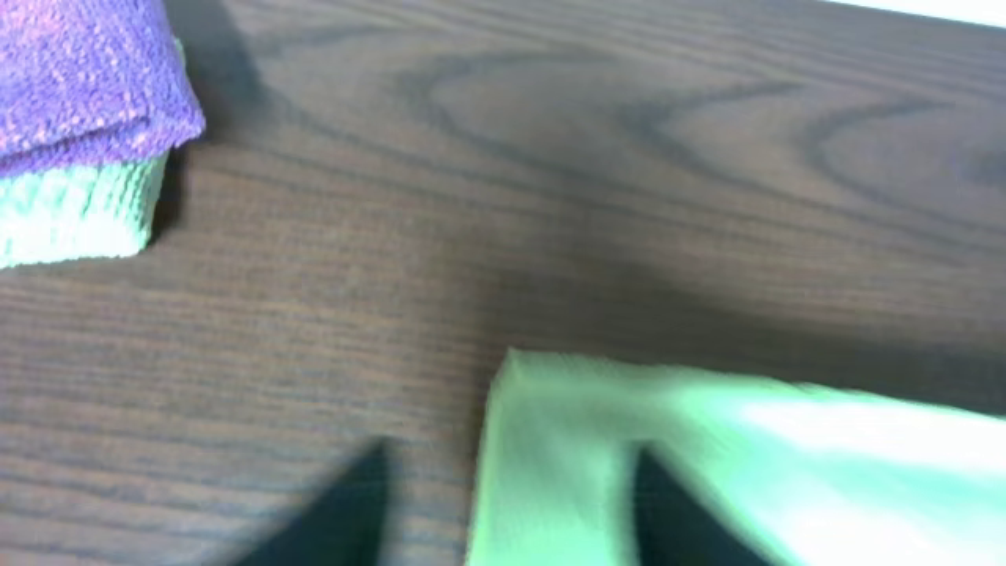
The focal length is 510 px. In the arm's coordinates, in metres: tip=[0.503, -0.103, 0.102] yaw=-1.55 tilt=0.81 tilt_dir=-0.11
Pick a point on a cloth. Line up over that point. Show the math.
Cloth: at (843, 477)
Spot straight below the gripper: (466, 464)
Offset right in the image: about 0.150 m
Offset up in the image: about -0.004 m
Image right, in the arm's axes = (cos(yaw), sin(yaw)) = (cos(-1.55), sin(-1.55)) = (0.021, -1.000)
Image up, in the arm's axes = (-sin(yaw), cos(yaw)) = (1.000, 0.021)
Move = offset right * image right + offset up * image up = 0.150 * (0.021, -1.000) + (-0.004) * (1.000, 0.021) = (-0.001, -0.150) m
New position = tip + move = (0.503, -0.103) + (-0.001, -0.150) = (0.502, -0.253) m
Length of the move = sqrt((-0.001)^2 + (-0.150)^2) = 0.150 m
Already lined up (within 0.02 m)? 0.150 >= 0.02, so no
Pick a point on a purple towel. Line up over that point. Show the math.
Purple towel: at (99, 104)
Spot straight below the gripper: (466, 464)
Offset right in the image: about -0.124 m
Offset up in the image: about 0.106 m
Image right, in the arm's axes = (cos(yaw), sin(yaw)) = (cos(-1.55), sin(-1.55)) = (0.021, -1.000)
Image up, in the arm's axes = (-sin(yaw), cos(yaw)) = (1.000, 0.021)
Move = offset right * image right + offset up * image up = -0.124 * (0.021, -1.000) + 0.106 * (1.000, 0.021) = (0.103, 0.126) m
New position = tip + move = (0.503, -0.103) + (0.103, 0.126) = (0.606, 0.023) m
Length of the move = sqrt(0.103^2 + 0.126^2) = 0.163 m
Already lined up (within 0.02 m)? 0.163 >= 0.02, so no
